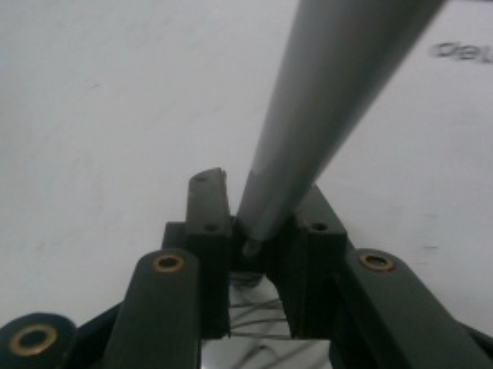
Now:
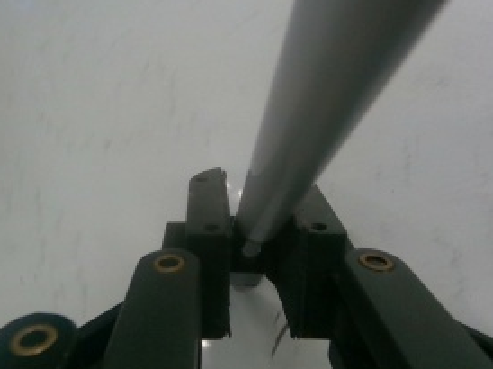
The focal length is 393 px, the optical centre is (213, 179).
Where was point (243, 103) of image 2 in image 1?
[168, 194]
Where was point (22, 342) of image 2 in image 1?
on the gripper
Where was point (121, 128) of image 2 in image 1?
[56, 221]
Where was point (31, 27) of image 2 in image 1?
out of view
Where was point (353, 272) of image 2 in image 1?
on the gripper
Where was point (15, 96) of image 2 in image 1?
out of view
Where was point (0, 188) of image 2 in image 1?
out of view
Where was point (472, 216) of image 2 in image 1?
hidden
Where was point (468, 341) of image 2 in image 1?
on the gripper
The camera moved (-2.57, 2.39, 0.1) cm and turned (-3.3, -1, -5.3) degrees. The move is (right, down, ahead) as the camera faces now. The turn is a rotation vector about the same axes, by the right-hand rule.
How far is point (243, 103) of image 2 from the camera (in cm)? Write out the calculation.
Match in image 1: (168, 194)
Lens distortion: small
Without the rotation = (168, 194) rotated by (3.3, 1, 5.3) degrees = (175, 167)
Parallax in x = 175 - 243 = -68 px
Pixels from centre = 175 - 213 = -38 px
Depth = (focal length * move right - pixels from centre * move ahead) / parallax = (393 * (-2.57) - (-38) * 0.1) / (-68) = (-1010.01 - (-3.8)) / (-68) = -1006.21 / (-68) = 14.8 cm
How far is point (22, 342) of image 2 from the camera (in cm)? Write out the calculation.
Match in image 1: it moves with the camera, so can't triangulate
Depth ~ 5.5 cm
